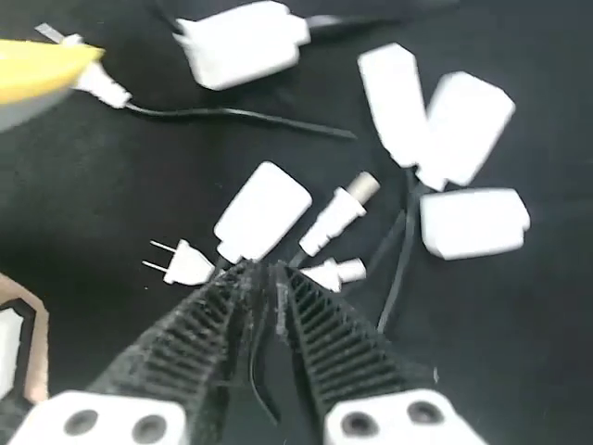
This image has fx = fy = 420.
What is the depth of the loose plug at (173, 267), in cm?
22.5
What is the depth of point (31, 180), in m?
0.236
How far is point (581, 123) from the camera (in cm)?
23.4
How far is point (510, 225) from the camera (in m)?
0.226
